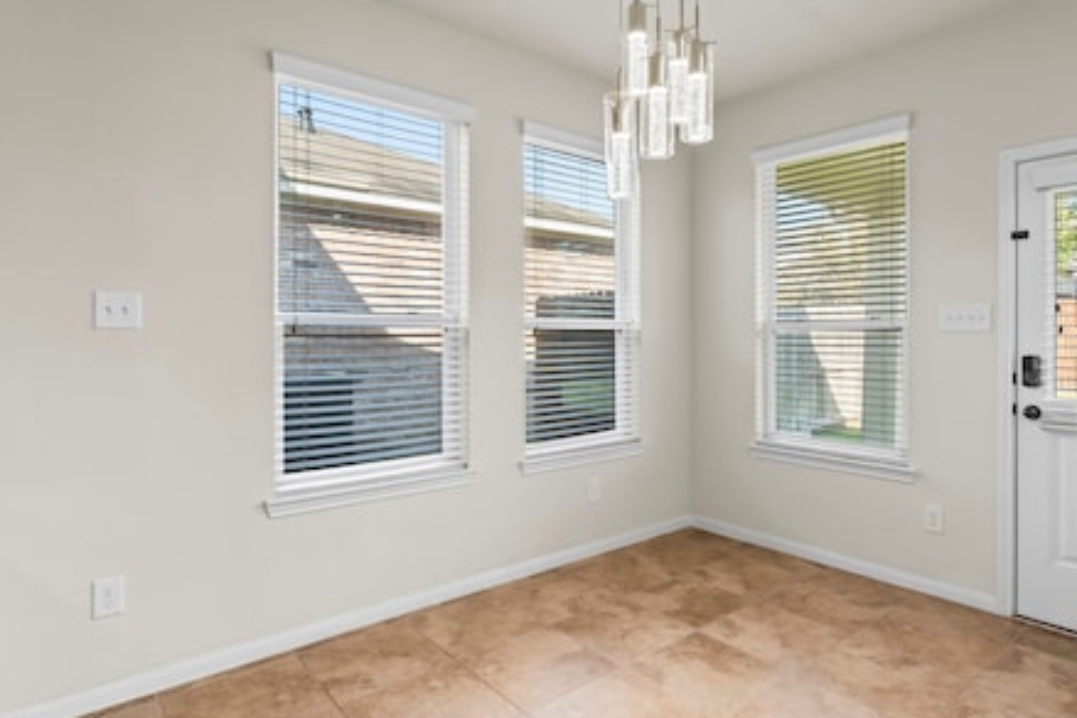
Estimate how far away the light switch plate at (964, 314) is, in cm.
308.6
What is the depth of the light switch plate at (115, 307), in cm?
227.5
